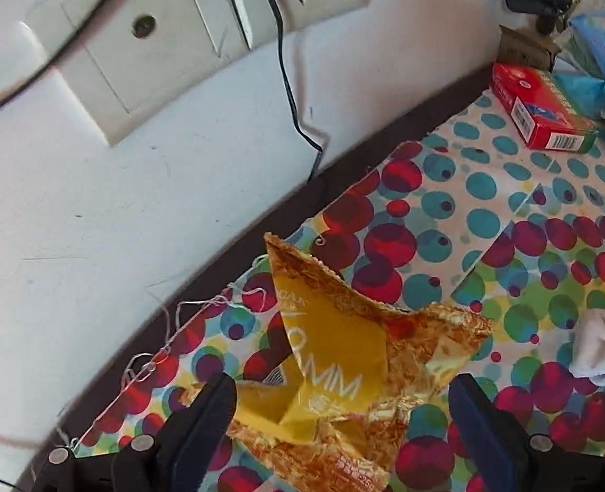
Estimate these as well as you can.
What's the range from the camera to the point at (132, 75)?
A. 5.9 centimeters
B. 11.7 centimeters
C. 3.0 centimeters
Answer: B
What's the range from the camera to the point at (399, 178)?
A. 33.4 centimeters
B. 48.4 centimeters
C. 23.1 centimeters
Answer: C
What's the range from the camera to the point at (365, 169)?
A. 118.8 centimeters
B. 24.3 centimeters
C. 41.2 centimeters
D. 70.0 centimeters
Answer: B
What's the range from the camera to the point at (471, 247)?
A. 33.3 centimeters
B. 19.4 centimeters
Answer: B
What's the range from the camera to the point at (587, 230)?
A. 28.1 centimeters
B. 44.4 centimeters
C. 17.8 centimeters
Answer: C
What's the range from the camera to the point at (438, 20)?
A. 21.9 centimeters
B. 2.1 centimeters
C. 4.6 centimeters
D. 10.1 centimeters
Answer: A
